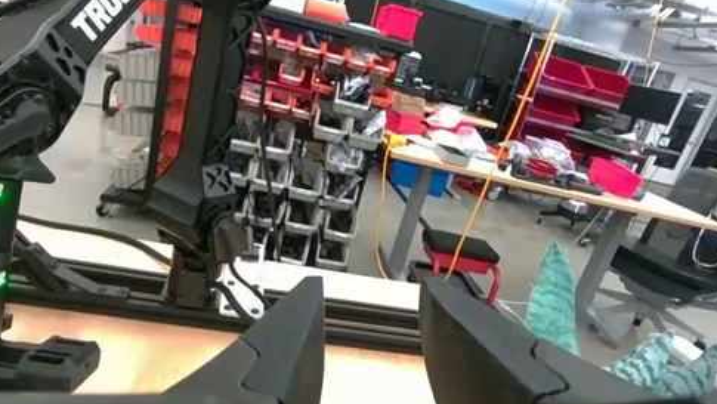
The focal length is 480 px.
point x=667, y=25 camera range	4.867 m
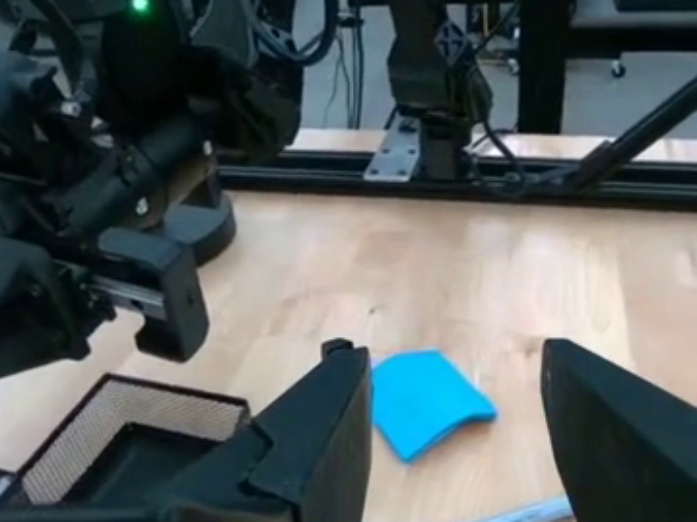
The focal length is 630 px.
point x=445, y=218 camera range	0.636 m
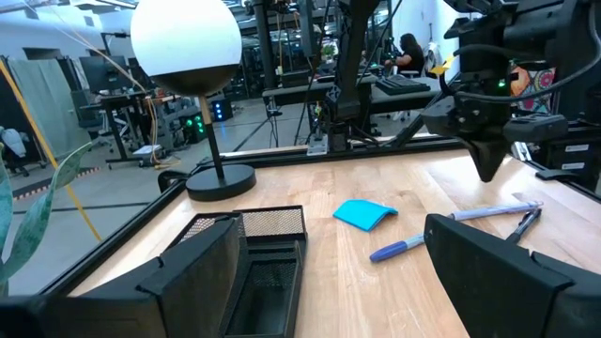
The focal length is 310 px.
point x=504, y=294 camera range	0.070 m
